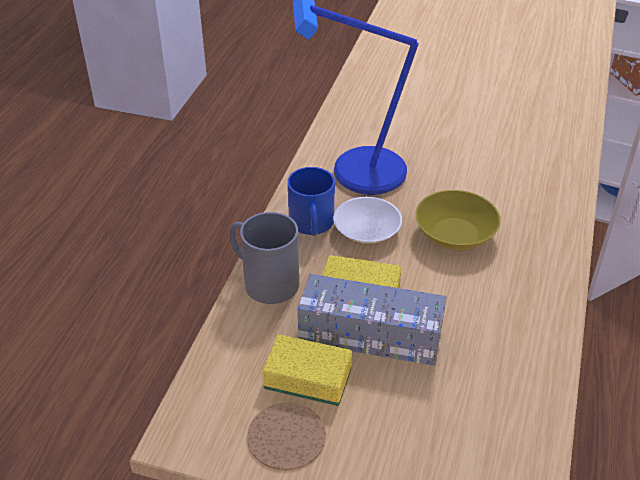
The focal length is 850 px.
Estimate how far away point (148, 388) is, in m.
2.274
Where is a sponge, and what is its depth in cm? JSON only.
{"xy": [307, 369], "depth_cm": 111.7}
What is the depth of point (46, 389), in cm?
227.2
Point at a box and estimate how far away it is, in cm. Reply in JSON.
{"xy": [372, 318], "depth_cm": 114.2}
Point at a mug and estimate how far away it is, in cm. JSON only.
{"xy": [311, 208], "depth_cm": 131.0}
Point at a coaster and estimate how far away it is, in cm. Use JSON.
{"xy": [286, 436], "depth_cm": 108.0}
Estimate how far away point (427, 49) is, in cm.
180.3
